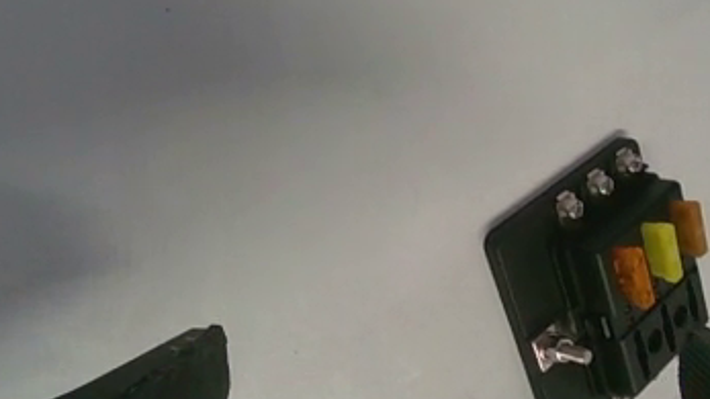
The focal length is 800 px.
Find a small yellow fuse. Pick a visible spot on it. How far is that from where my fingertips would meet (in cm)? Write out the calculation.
Where the fingertips would meet: pixel (419, 337), depth ≈ 15.0 cm
Small yellow fuse: pixel (659, 236), depth ≈ 24.0 cm
Forward = object depth - fingertip depth = 24.0 - 15.0 = 9.0 cm
Right of the fingertips ≈ 6.8 cm
Down from the fingertips ≈ -1.9 cm
Distance = √(forward² + right² + down²) = √(9.0² + 6.8² + (-1.9)²) = 11.4 cm
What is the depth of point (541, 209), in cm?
23.8
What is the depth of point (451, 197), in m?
0.22
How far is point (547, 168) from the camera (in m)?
0.24
